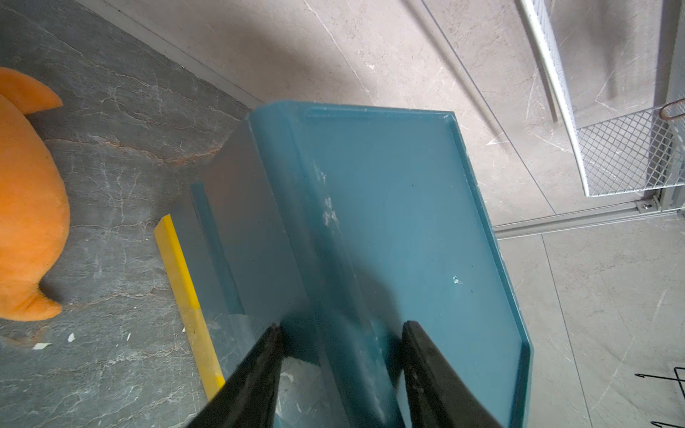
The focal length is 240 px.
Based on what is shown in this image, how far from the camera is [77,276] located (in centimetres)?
18.8

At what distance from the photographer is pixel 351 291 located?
80 millimetres

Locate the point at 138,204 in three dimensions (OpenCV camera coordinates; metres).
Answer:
(-0.190, 0.000, 0.224)

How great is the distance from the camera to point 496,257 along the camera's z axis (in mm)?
195

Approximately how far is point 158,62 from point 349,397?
0.346 meters

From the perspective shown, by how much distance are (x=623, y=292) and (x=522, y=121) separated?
537 mm

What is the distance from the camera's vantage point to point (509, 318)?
0.189 metres

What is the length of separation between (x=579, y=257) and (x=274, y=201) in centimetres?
87.3

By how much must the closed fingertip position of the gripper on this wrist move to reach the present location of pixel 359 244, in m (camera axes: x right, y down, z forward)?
(0.007, -0.036, 0.000)

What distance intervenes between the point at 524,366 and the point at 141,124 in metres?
0.392

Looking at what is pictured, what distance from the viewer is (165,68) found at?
0.267m

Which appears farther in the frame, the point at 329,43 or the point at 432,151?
the point at 329,43

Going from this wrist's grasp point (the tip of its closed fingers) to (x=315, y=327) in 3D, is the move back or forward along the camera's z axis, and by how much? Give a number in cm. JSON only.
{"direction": "back", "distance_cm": 1.7}

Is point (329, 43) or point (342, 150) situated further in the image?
point (329, 43)

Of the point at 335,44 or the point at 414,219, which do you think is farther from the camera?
the point at 335,44

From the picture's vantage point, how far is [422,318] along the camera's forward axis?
0.112 meters

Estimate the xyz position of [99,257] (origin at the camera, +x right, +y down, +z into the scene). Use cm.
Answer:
(-20.1, 4.1, 19.8)

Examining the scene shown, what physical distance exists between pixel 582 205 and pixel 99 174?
0.926m

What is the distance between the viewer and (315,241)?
0.078m

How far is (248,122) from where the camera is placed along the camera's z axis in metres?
0.083

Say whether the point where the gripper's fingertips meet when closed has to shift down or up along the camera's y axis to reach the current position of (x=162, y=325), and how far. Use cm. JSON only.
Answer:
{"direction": "down", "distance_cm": 5.1}

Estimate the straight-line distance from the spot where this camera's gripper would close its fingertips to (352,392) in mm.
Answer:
22

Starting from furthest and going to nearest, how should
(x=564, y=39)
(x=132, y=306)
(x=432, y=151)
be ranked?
(x=564, y=39) → (x=132, y=306) → (x=432, y=151)

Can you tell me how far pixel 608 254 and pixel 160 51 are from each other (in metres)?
0.978

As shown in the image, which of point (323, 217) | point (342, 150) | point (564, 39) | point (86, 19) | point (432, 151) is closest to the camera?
point (323, 217)

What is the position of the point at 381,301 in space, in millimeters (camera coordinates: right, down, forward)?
(16, 36, 96)

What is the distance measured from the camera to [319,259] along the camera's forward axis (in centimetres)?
7.8
